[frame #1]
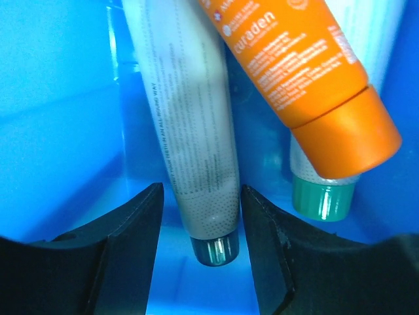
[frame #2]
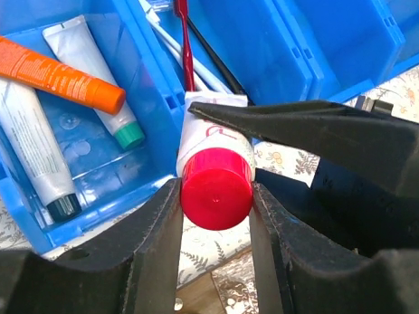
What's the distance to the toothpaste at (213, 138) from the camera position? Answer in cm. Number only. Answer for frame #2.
14.3

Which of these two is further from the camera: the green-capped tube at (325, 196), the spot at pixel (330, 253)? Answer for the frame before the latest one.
green-capped tube at (325, 196)

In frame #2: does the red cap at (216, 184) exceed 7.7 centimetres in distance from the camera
yep

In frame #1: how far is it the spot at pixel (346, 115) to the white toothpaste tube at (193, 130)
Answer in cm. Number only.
6.2

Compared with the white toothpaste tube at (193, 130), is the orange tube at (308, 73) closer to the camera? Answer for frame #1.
yep

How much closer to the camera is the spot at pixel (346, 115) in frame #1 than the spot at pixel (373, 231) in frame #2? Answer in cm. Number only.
6.0

